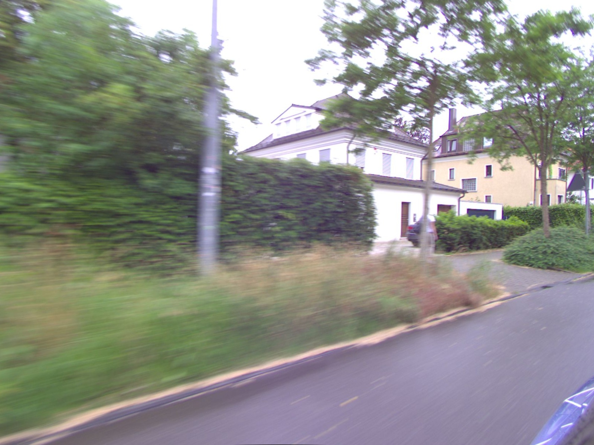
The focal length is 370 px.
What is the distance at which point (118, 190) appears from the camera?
22.3ft

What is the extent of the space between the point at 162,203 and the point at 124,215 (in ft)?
2.65

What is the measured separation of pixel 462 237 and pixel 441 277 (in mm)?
9595

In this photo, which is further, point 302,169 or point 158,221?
point 302,169

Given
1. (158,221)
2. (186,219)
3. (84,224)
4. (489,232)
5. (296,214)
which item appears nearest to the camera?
(84,224)

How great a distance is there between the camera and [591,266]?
453 inches

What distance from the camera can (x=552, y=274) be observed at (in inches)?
406

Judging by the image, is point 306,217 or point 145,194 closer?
point 145,194

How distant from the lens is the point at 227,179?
8.10 m

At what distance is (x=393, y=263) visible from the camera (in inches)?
269

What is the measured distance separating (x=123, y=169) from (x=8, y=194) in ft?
7.02

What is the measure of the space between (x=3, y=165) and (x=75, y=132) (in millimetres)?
1472

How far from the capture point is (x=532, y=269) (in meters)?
11.2

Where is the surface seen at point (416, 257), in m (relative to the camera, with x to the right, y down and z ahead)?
(2.53, 0.72, 7.97)

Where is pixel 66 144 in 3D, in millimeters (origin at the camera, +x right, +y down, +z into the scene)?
(-3734, -1217, 5788)

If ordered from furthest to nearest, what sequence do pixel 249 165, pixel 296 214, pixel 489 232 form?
pixel 489 232, pixel 296 214, pixel 249 165

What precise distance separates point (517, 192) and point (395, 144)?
64.2 ft

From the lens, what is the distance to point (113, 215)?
6639mm

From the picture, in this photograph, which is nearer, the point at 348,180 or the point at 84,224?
the point at 84,224

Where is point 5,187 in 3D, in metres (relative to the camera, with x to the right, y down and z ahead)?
(-4.61, -0.54, 5.61)

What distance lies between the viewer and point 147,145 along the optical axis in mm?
8205

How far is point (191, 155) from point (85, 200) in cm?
223

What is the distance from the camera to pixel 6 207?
5.58 metres
